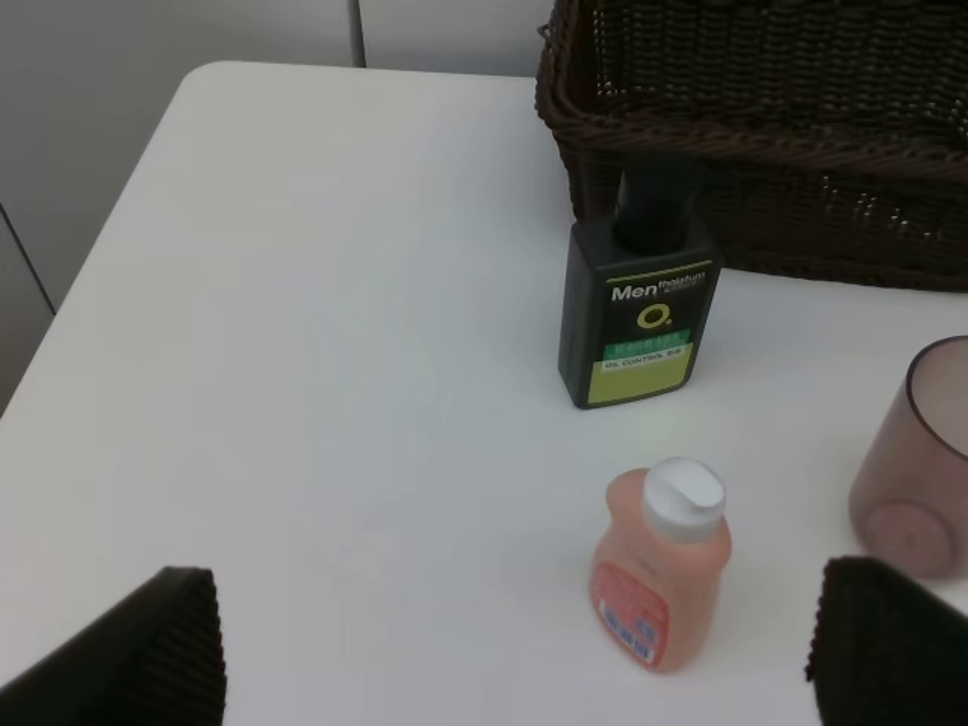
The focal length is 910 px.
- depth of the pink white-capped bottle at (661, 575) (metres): 0.382
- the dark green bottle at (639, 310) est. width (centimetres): 7.7
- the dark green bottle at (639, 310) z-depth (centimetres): 47.4
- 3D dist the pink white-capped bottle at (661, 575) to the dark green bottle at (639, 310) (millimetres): 148
